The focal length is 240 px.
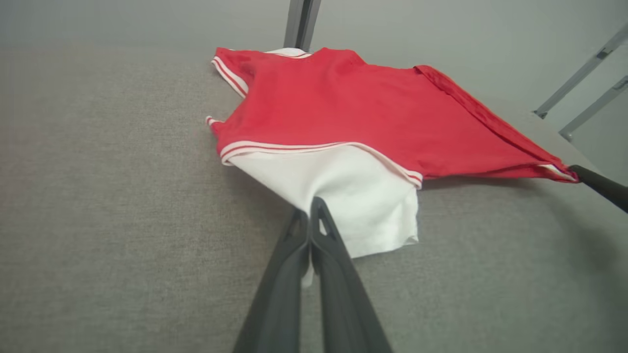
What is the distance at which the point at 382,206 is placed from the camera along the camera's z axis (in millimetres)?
167

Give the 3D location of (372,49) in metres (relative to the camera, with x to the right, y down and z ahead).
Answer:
(0.168, -0.390, 0.670)

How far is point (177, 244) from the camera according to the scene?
162 mm

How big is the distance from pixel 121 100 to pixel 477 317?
38.0cm

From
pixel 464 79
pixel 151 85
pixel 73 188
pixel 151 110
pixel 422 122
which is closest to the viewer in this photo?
pixel 73 188

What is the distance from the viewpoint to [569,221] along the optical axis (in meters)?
0.29

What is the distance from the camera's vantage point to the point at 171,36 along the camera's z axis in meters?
0.56

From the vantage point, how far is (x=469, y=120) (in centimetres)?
34.6

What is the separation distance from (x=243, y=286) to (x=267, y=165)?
82 millimetres

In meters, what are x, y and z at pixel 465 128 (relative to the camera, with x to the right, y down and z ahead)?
(0.212, -0.083, 0.329)

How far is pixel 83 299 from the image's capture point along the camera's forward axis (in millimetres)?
133

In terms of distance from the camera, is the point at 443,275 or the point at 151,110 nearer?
the point at 443,275

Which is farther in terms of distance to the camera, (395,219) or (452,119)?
(452,119)

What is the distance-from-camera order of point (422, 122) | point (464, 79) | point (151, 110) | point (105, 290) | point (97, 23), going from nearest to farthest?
point (105, 290) < point (151, 110) < point (422, 122) < point (97, 23) < point (464, 79)

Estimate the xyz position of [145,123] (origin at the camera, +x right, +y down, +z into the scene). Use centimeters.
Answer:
(-15.5, -5.9, 21.8)

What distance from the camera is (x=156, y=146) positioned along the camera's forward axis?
0.20m

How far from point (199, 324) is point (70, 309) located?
0.07m

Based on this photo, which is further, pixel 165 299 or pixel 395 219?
pixel 395 219

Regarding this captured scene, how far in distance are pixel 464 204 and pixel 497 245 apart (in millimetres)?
49

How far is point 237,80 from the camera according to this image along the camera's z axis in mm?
291

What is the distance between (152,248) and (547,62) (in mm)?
1175

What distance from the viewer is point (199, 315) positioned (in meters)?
0.14

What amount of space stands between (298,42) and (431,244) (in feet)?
2.04
